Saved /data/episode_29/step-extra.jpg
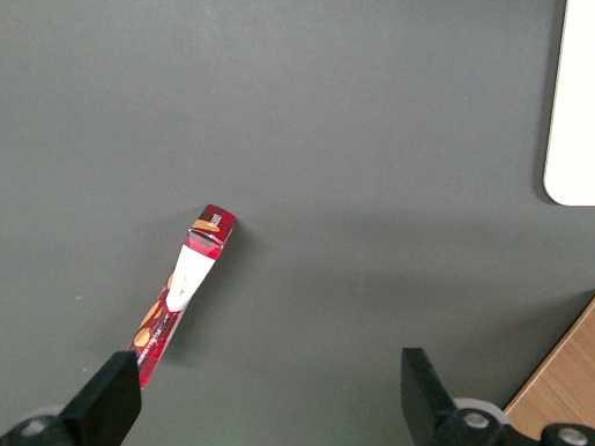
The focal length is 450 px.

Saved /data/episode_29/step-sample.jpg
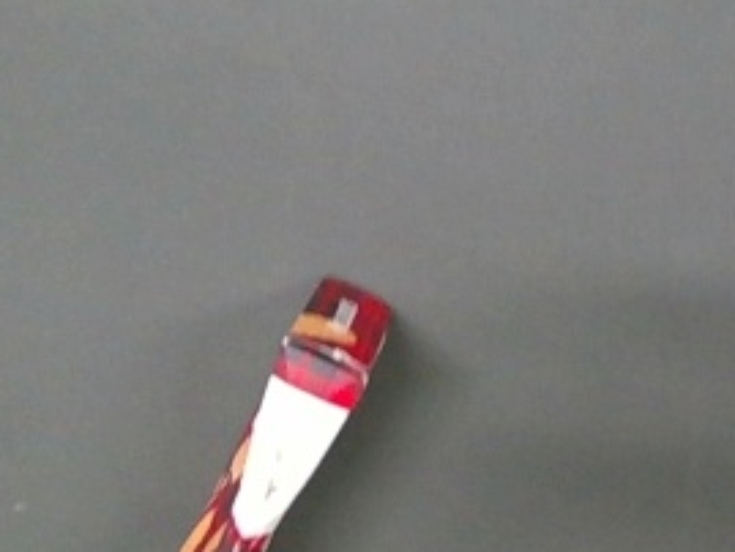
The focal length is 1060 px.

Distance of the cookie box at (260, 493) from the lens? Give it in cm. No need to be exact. 48 cm
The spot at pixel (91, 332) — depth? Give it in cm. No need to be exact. 60 cm
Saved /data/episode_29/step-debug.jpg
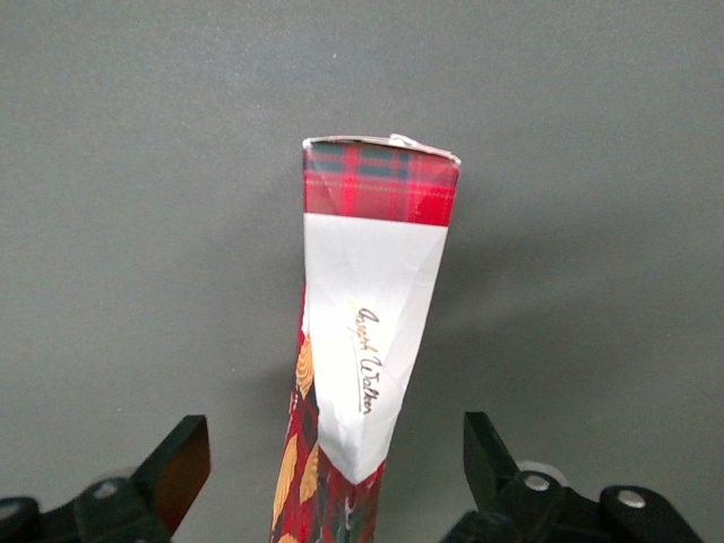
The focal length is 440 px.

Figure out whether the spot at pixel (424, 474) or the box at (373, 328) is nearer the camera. the box at (373, 328)
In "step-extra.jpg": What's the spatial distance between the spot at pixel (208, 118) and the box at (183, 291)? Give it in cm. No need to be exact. 21 cm
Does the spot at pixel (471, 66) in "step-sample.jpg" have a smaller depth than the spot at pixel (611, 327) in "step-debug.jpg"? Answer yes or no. no
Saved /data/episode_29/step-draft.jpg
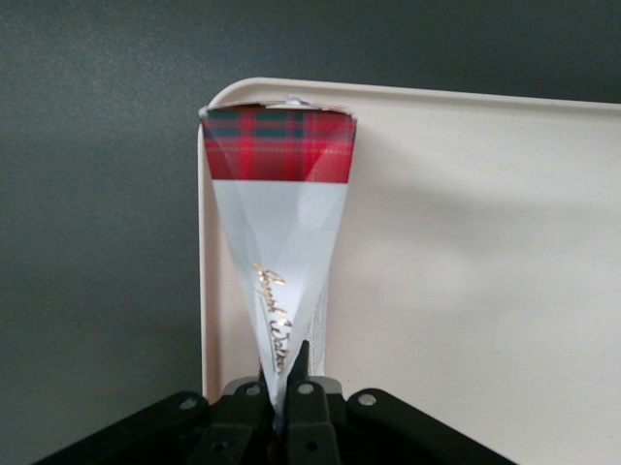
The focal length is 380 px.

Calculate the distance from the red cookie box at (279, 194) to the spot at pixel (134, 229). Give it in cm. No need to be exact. 14 cm
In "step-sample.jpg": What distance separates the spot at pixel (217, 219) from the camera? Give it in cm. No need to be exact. 57 cm
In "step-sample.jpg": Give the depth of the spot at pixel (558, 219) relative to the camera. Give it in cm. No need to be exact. 54 cm
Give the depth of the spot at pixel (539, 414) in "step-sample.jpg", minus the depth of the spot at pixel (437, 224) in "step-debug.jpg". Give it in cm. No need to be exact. 45 cm
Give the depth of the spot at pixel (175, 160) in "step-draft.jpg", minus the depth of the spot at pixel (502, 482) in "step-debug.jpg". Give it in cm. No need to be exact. 11 cm
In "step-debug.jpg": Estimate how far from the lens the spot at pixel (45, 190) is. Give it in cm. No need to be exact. 21 cm
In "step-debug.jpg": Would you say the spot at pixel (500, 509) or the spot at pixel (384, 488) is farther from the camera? the spot at pixel (384, 488)
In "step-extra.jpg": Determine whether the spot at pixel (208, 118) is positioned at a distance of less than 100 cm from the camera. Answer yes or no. yes
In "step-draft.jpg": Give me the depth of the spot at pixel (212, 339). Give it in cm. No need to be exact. 24 cm
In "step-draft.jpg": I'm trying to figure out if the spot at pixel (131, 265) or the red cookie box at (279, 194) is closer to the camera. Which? the red cookie box at (279, 194)
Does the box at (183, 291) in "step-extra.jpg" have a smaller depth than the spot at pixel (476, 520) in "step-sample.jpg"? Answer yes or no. yes
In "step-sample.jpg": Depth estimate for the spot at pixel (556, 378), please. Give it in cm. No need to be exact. 56 cm
